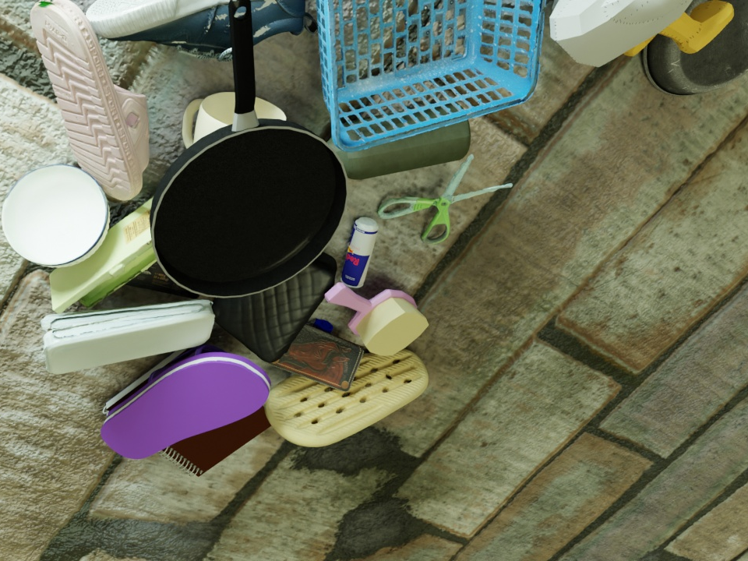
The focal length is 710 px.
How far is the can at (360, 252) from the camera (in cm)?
95.7
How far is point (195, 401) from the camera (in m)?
0.941
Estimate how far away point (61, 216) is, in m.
0.786
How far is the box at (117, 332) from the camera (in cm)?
87.3
